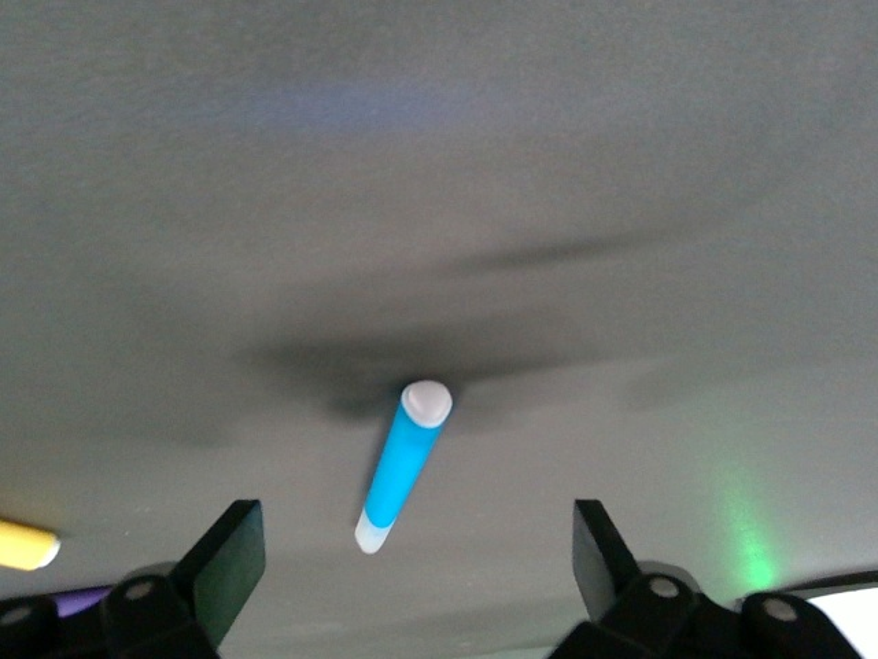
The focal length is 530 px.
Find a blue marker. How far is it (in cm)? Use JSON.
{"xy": [425, 401], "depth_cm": 15.2}
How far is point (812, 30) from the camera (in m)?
0.084
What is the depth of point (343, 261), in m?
0.116
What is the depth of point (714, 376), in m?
0.168
